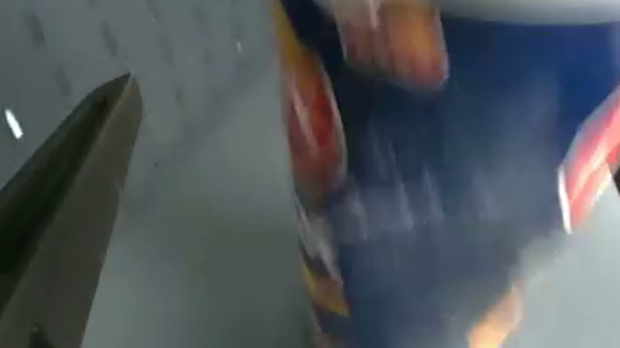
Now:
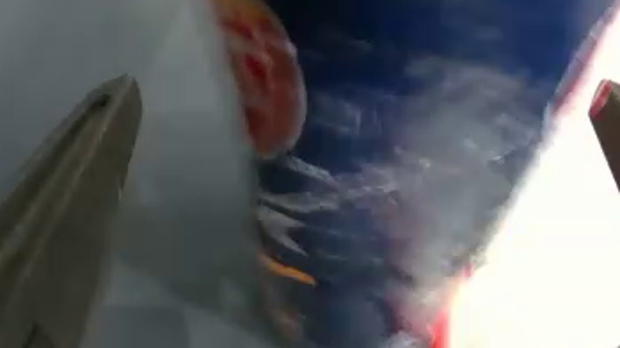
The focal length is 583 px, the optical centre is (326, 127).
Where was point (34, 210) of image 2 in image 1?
on the gripper
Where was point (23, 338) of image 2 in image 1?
on the gripper
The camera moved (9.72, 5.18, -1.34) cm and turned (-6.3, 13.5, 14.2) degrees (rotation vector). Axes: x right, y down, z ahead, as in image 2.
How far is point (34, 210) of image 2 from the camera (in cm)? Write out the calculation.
Same point in image 1: it moves with the camera, so can't triangulate
Depth by eye: about 8.6 cm
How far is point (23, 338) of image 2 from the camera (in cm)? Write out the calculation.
Same point in image 1: it moves with the camera, so can't triangulate
Depth by eye: about 7.5 cm
